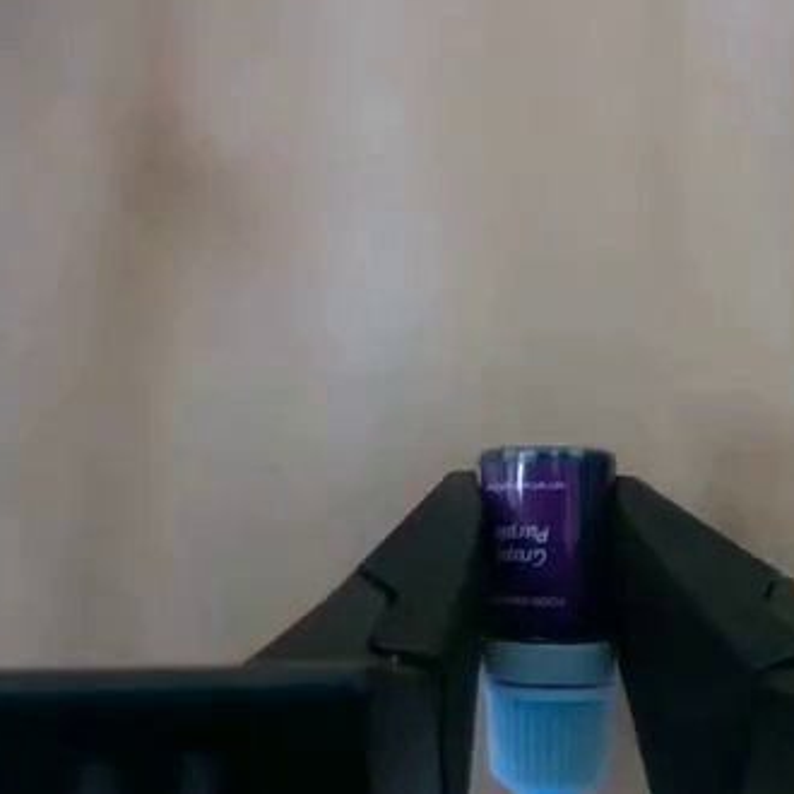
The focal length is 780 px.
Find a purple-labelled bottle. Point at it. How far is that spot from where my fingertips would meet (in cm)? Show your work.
Where the fingertips would meet: pixel (559, 518), depth ≈ 11.0 cm
Purple-labelled bottle: pixel (542, 482), depth ≈ 9.4 cm
Ahead = object depth − fingertip depth = 9.4 − 11.0 = -1.6 cm
Right of the fingertips ≈ -0.3 cm
Down from the fingertips ≈ -0.7 cm
Distance = √(ahead² + right² + down²) = √((-1.6)² + (-0.3)² + (-0.7)²) = 1.8 cm
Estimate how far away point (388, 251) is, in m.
0.120
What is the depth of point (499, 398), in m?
0.118
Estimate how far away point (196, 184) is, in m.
0.119
